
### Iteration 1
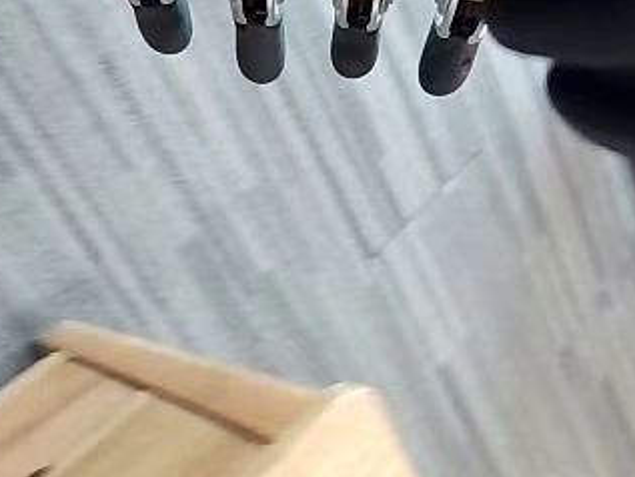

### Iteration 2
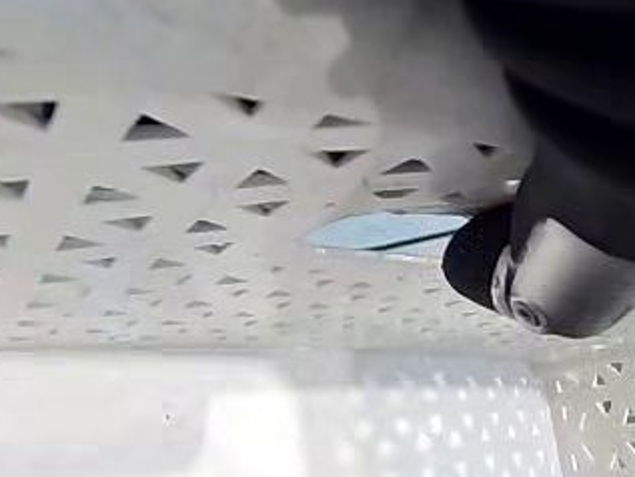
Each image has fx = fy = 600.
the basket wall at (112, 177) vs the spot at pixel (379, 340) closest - the basket wall at (112, 177)
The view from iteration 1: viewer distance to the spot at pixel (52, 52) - 0.619 m
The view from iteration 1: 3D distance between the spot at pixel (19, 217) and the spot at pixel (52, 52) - 0.166 m
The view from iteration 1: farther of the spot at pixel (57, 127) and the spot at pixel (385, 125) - the spot at pixel (385, 125)
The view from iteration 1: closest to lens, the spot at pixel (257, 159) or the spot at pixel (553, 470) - the spot at pixel (257, 159)
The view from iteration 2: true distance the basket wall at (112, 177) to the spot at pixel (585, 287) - 0.069 m
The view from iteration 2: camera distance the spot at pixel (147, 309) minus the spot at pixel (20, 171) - 0.086 m
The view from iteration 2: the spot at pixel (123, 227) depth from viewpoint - 0.104 m
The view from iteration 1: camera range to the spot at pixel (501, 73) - 0.960 m
